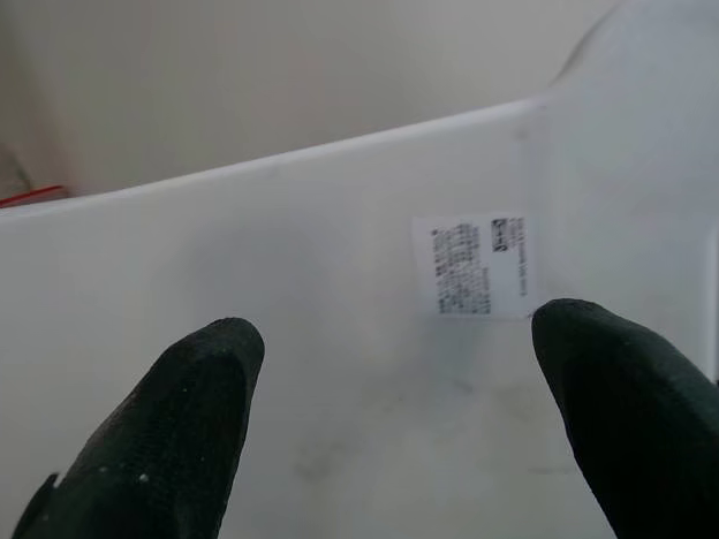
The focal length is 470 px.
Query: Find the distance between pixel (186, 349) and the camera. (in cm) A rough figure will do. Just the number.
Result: 8
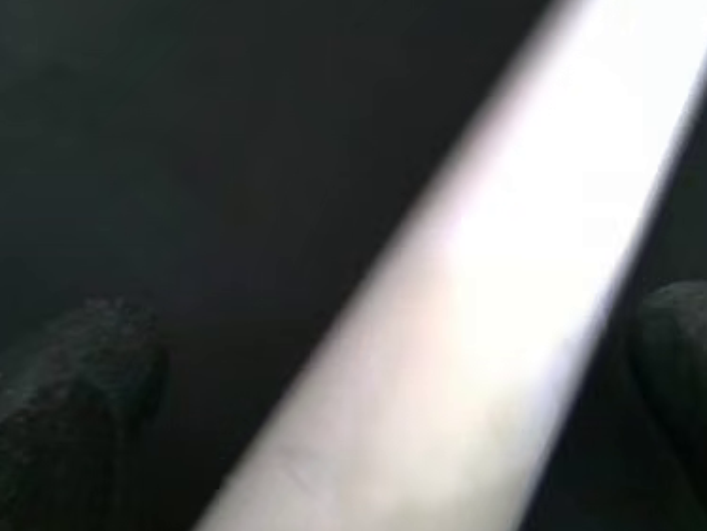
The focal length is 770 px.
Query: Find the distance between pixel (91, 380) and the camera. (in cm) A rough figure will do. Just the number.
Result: 8
